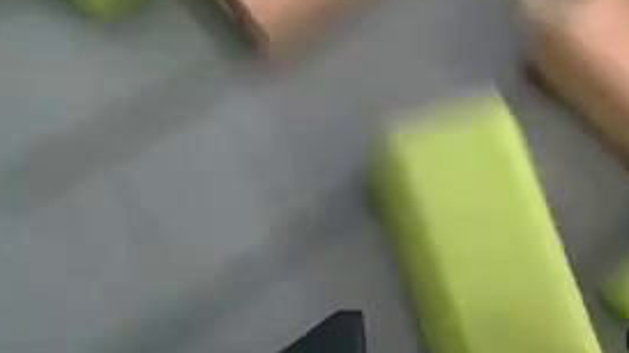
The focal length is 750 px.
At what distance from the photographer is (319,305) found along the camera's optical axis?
0.424 ft

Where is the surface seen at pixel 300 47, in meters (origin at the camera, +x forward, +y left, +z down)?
(0.142, 0.002, -0.024)

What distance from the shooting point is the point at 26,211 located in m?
0.131

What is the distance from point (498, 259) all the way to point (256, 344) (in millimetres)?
43

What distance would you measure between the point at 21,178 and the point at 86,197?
1.1 centimetres

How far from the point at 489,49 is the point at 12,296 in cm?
9.5

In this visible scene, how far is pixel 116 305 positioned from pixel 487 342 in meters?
0.061

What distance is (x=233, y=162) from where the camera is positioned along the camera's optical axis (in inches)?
5.33

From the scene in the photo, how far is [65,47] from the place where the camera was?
0.456ft

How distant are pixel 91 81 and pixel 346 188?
4.8 cm

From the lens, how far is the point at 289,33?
13.9cm

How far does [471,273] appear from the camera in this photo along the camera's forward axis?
11.6cm

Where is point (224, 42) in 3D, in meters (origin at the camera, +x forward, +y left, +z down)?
(0.141, 0.016, -0.024)

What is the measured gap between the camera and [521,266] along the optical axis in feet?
0.381

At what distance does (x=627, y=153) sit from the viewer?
5.45 inches

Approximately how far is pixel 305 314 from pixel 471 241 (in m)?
0.032

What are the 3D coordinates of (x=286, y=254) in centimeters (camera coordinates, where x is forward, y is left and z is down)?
(13.1, 0.4, 1.4)

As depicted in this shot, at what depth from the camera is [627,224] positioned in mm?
137
